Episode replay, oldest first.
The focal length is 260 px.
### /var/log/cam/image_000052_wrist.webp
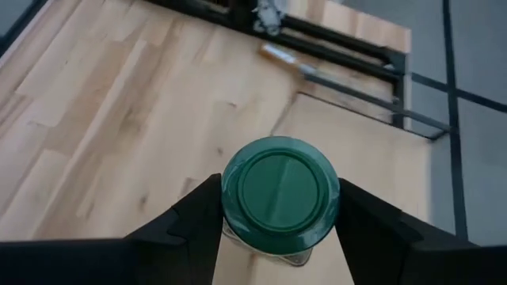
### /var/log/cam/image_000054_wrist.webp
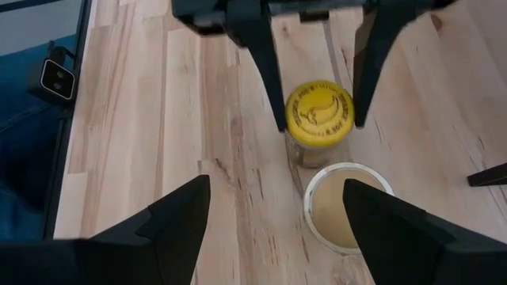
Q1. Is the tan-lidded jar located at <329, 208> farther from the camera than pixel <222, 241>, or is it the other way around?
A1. Pixel <222, 241>

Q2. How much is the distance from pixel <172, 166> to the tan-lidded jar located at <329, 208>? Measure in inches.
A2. 8.2 inches

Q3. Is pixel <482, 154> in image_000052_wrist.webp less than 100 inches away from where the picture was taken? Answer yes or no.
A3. Yes

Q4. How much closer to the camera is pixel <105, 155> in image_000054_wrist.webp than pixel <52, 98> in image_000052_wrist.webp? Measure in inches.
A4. 3.6 inches

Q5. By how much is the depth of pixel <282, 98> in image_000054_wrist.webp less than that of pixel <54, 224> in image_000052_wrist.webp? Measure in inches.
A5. 7.6 inches

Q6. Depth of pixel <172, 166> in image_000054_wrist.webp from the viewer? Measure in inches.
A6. 12.3 inches

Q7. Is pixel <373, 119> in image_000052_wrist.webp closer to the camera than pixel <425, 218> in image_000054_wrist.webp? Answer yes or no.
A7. No

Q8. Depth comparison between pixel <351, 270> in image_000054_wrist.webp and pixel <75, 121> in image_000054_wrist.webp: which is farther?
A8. Pixel <75, 121> in image_000054_wrist.webp

